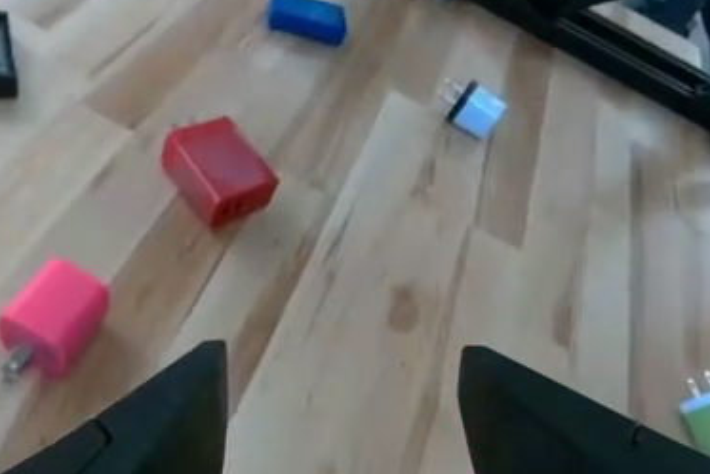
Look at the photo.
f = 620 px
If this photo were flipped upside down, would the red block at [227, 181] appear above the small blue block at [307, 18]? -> yes
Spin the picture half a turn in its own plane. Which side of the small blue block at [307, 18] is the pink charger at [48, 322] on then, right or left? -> right
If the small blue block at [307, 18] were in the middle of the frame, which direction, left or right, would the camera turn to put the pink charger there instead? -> left
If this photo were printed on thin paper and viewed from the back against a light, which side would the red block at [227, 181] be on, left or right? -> right
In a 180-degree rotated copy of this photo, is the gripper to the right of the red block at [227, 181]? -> no
